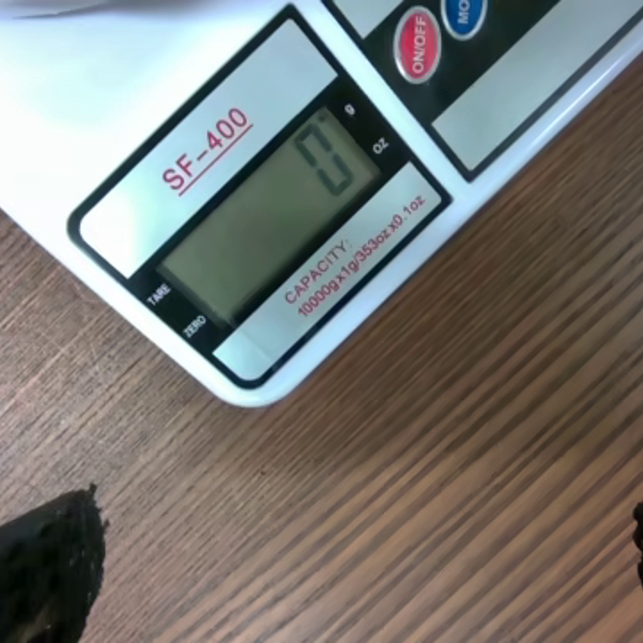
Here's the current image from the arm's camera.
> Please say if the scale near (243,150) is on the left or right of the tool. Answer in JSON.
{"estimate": "left"}
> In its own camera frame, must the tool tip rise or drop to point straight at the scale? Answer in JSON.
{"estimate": "up"}
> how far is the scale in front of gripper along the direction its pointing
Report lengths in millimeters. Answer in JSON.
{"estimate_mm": 59}
